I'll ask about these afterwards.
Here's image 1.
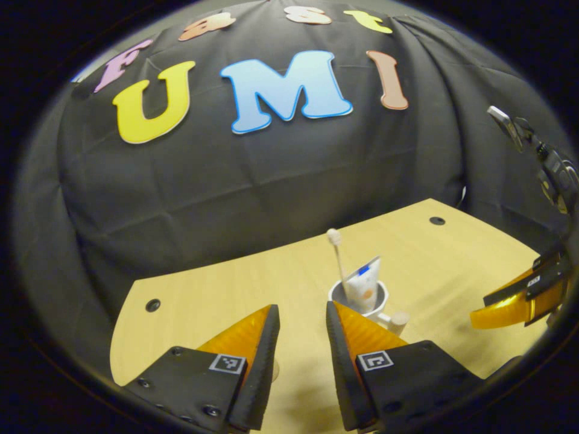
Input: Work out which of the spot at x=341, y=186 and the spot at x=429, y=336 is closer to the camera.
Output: the spot at x=429, y=336
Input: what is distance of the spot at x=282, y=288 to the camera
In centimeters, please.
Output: approx. 35.9 cm
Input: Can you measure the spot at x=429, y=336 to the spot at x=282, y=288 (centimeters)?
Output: approx. 29.1 cm
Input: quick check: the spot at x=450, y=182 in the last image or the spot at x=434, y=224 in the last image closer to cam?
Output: the spot at x=434, y=224 in the last image
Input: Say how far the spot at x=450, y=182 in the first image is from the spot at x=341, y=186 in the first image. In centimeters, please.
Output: approx. 66.8 cm
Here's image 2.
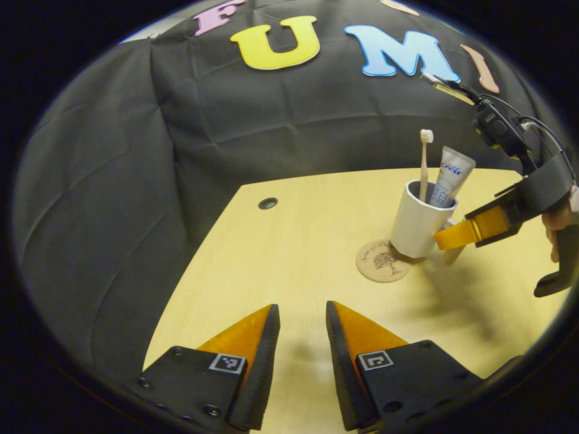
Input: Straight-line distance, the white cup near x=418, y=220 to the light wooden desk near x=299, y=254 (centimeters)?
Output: approx. 20.7 cm
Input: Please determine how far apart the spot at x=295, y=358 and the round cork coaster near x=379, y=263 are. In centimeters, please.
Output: approx. 20.1 cm
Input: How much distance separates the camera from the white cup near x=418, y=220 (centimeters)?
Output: approx. 20.6 cm
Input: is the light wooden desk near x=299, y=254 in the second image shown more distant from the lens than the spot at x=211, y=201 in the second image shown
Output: no
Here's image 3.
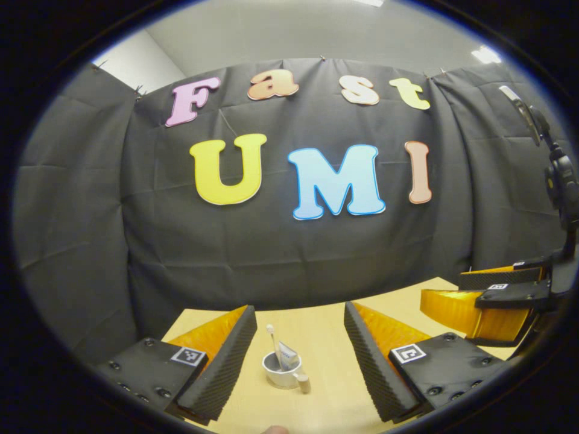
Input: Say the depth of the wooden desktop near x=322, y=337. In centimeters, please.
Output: approx. 47.3 cm
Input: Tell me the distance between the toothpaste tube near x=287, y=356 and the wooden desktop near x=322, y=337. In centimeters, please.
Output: approx. 20.6 cm
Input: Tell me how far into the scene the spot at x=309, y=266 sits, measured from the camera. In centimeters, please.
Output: approx. 79.9 cm
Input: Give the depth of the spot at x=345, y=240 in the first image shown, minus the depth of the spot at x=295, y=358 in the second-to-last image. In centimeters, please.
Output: 30.6 cm
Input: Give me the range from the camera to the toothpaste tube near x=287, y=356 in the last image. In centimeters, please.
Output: approx. 31.3 cm
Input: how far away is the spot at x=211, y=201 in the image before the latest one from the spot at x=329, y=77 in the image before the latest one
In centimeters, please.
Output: approx. 83.5 cm
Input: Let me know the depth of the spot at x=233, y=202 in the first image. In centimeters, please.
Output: approx. 59.8 cm
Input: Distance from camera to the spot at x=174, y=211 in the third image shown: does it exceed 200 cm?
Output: no
